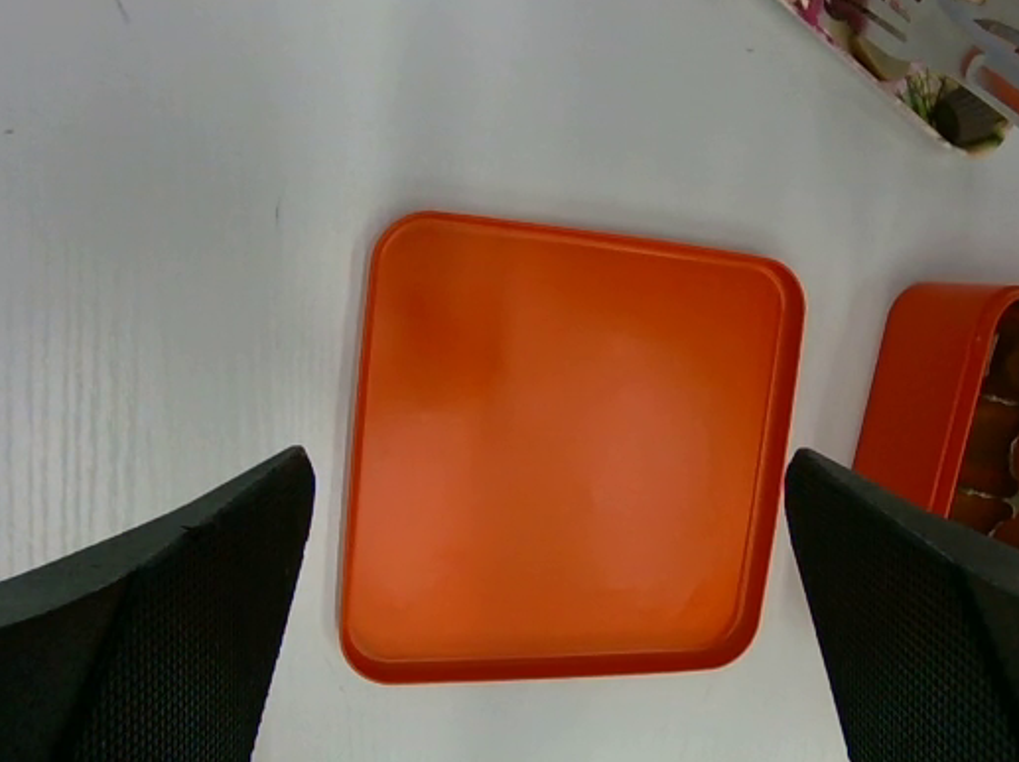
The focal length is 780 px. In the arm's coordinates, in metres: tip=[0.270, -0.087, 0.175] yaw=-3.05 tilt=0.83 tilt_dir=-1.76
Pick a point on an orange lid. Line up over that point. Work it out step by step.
Orange lid: pixel (574, 410)
Going straight down, the gripper lands at: (429, 386)
Offset right in the image: about 0.060 m
Offset up in the image: about -0.012 m
Image right, in the arm's axes = (cos(yaw), sin(yaw)) = (cos(-3.05), sin(-3.05)) = (-0.996, -0.091)
Image up, in the arm's axes = (-sin(yaw), cos(yaw)) = (0.091, -0.996)
Move = offset right * image right + offset up * image up = 0.060 * (-0.996, -0.091) + (-0.012) * (0.091, -0.996) = (-0.061, 0.006) m
New position = tip + move = (0.270, -0.087) + (-0.061, 0.006) = (0.209, -0.081) m
Distance to move = sqrt((-0.061)^2 + 0.006^2) = 0.061 m
Lined up to begin with (within 0.02 m)? 0.061 >= 0.02, so no
